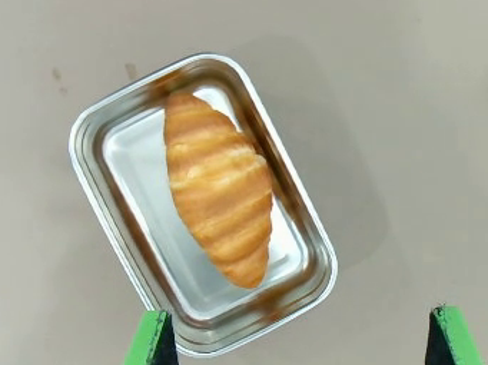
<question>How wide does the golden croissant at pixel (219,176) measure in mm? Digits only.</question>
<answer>68</answer>
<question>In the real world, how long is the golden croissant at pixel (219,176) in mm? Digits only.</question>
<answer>122</answer>
